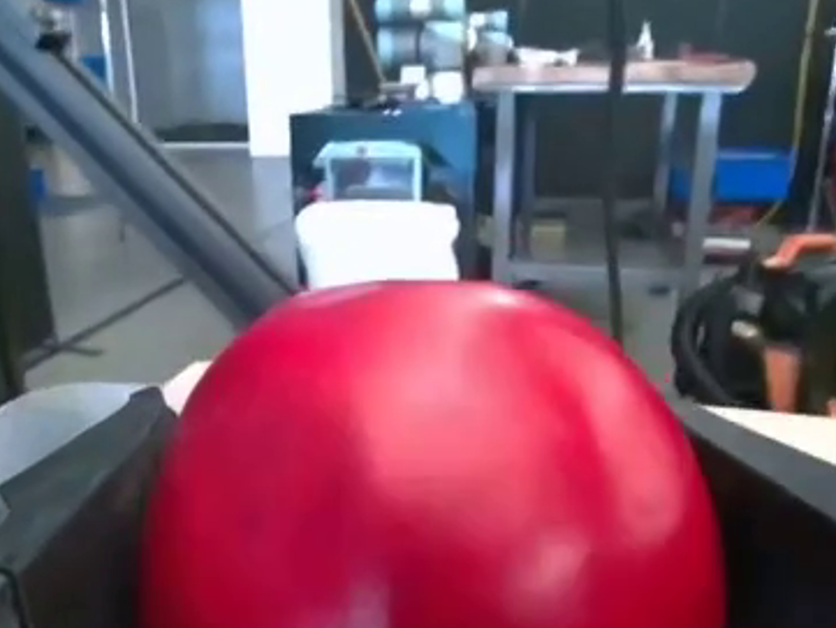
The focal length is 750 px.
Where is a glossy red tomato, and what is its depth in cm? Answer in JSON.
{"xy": [434, 541], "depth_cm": 7.2}
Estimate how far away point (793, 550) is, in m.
0.080
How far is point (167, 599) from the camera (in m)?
0.080
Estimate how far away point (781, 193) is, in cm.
326.1
